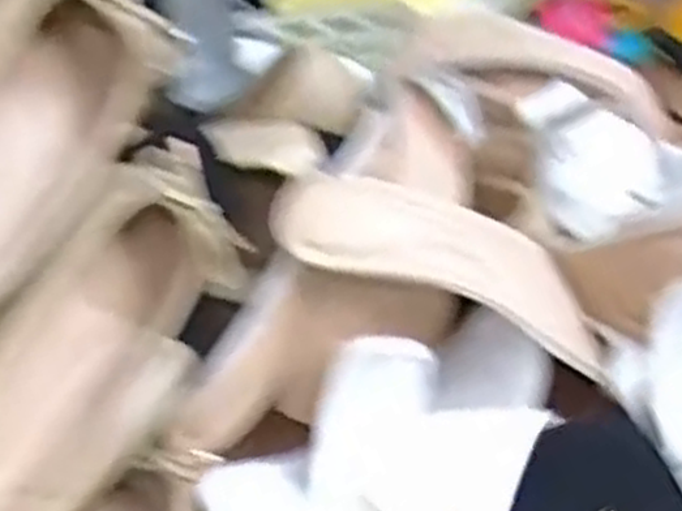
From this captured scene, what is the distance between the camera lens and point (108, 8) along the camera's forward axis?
0.470 meters

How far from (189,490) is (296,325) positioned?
4.01 inches

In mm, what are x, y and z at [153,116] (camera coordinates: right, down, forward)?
(-117, -86, 652)

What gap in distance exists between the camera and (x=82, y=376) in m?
0.453

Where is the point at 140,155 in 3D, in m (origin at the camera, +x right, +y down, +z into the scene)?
(-0.092, -0.045, 0.476)

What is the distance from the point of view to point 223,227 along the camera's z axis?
0.497 metres

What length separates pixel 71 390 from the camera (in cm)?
44.5

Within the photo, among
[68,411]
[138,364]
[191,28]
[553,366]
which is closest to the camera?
[68,411]

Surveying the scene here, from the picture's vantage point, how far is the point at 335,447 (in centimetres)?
53.9

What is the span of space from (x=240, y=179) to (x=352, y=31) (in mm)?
329

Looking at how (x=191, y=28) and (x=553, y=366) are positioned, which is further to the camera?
(x=191, y=28)

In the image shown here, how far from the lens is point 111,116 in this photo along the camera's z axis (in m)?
0.479

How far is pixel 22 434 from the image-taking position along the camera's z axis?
410mm

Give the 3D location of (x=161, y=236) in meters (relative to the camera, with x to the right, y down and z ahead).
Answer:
(-0.086, -0.008, 0.492)

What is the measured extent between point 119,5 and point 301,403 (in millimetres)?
226

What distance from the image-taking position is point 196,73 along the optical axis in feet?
2.181

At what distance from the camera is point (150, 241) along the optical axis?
1.618 ft

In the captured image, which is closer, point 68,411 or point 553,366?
point 68,411

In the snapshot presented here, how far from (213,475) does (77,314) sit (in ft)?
0.405

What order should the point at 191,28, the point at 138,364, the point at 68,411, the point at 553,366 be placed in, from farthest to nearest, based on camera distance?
the point at 191,28, the point at 553,366, the point at 138,364, the point at 68,411

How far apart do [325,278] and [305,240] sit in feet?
0.083

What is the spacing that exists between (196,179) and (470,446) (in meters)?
0.207
